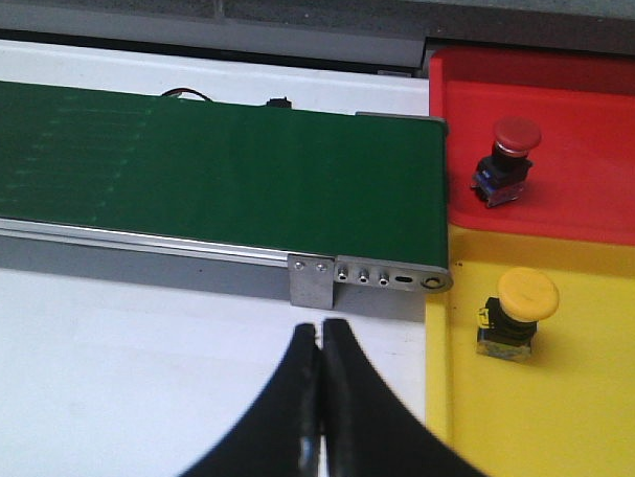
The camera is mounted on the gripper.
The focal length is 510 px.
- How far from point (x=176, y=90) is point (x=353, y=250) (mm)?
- 321 millimetres
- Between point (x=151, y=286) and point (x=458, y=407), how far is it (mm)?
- 251 millimetres
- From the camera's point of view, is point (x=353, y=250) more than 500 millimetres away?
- No
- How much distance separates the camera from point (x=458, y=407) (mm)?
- 360 millimetres
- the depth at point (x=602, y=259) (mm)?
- 412 millimetres
